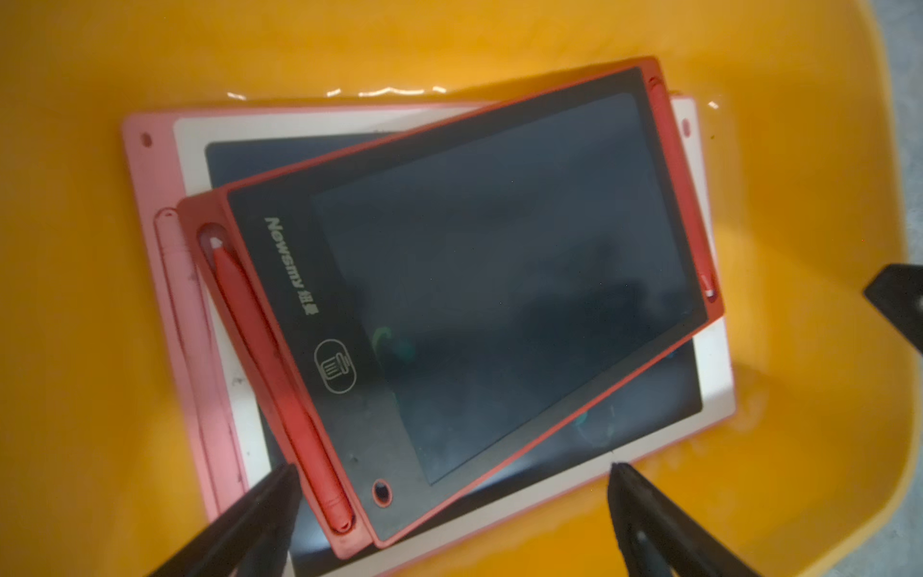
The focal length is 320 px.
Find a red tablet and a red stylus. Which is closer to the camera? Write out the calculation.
Red tablet: at (450, 277), depth: about 13.8 cm
Red stylus: at (238, 295), depth: about 11.7 cm
Compare the depths: 11.7 < 13.8
Closer: red stylus
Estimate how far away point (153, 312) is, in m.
0.121
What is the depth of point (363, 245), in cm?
12.7
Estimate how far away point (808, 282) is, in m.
0.185
